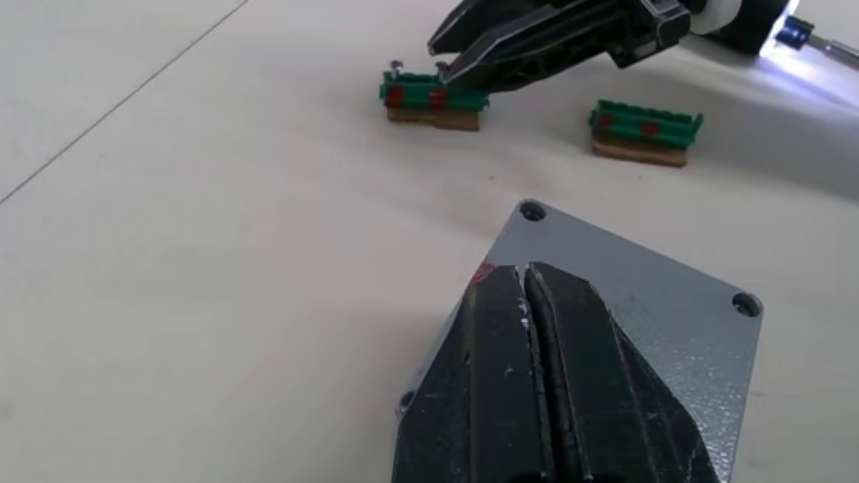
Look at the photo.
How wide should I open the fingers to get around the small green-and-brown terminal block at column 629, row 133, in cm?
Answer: Approx. 2.3 cm
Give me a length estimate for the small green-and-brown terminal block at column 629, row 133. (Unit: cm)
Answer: Approx. 4.4 cm
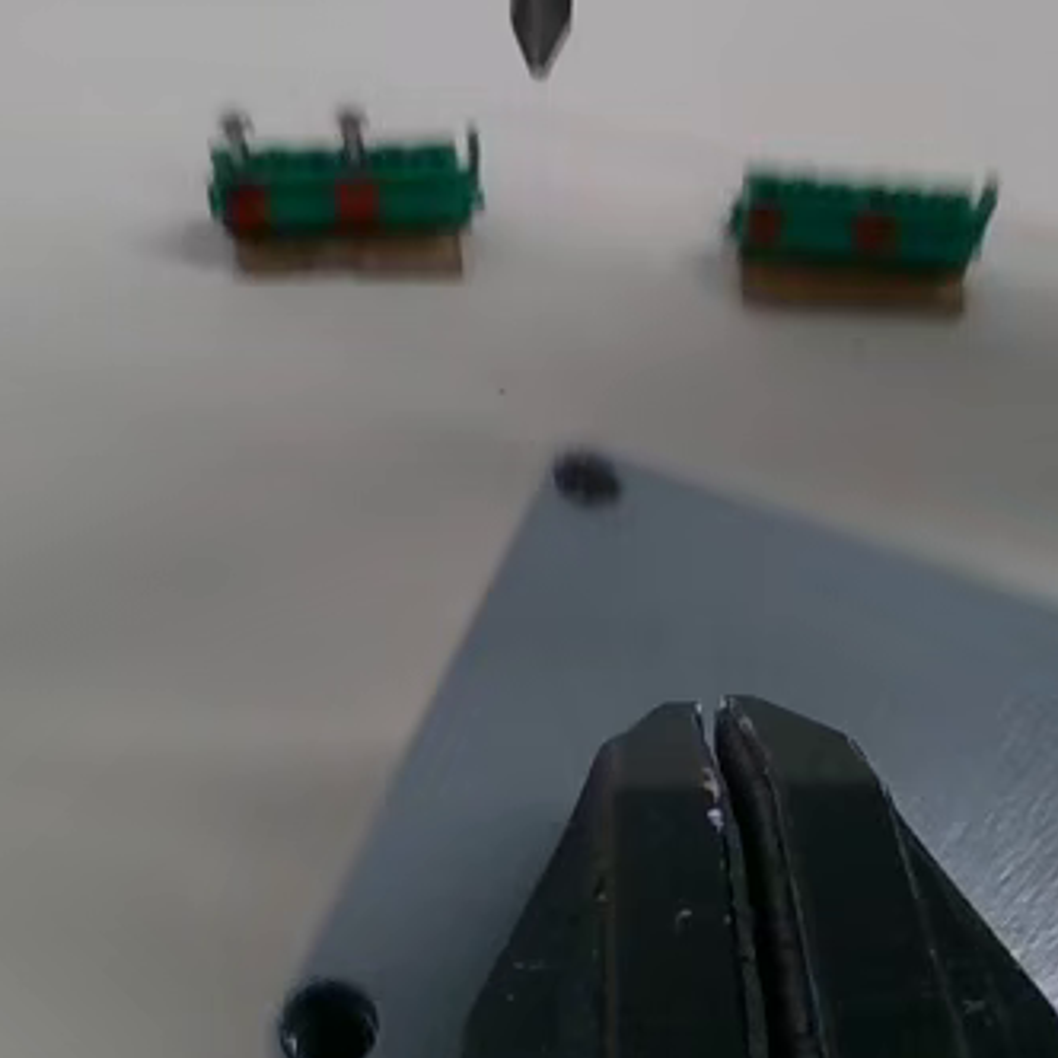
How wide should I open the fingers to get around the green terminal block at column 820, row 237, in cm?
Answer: Approx. 2.1 cm
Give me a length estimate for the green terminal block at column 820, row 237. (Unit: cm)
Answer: Approx. 4.6 cm
